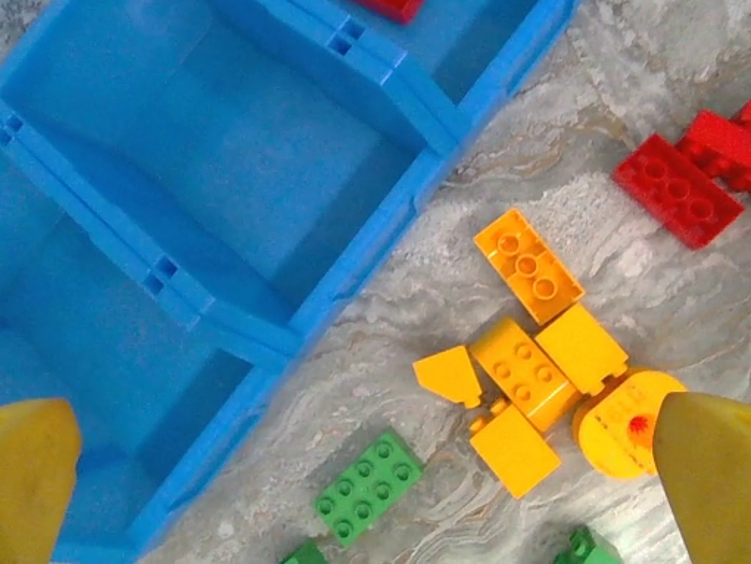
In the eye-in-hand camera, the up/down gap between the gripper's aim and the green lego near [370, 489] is 220 mm down.
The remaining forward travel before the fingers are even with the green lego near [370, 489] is 165 mm.
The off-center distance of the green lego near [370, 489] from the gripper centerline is 6 mm to the right.
